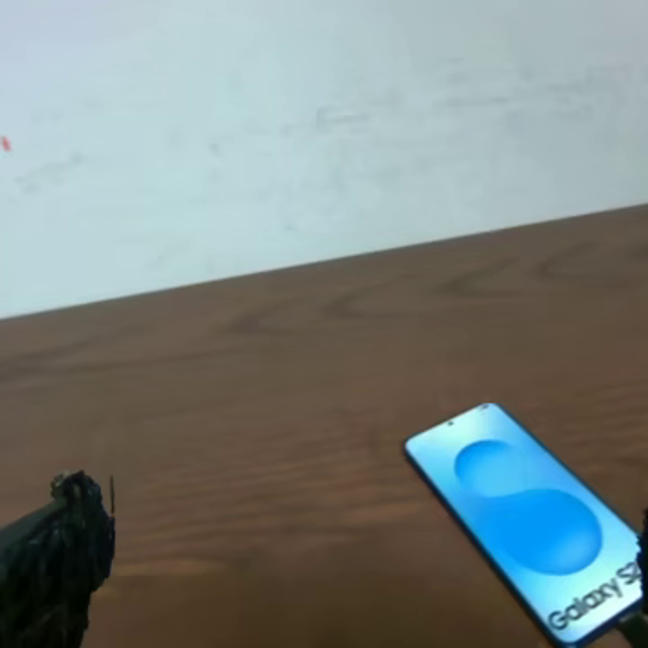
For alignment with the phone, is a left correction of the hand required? no
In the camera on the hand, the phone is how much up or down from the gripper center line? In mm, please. down 165
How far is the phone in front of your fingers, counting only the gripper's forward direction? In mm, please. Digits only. 154
